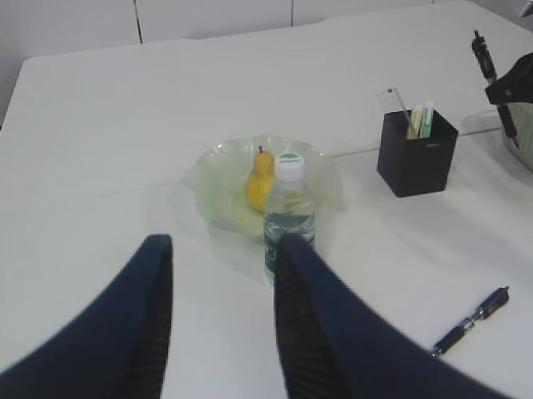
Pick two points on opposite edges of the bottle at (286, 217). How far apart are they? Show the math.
Actual size ≈ 5.6 cm
Edge pixels: (264, 217), (314, 217)
Size in pixels = 314 - 264 = 50 px
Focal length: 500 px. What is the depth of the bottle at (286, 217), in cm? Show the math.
Distance = focal length * actual size / size in pixels = 500 * 5.6 / 50 = 56.0 cm
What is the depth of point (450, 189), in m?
0.741
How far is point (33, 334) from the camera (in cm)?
58.7
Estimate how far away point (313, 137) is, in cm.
87.9
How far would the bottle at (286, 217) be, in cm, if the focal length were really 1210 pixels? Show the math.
Distance = focal length * actual size / size in pixels = 1210 * 5.6 / 50 = 135.5 cm
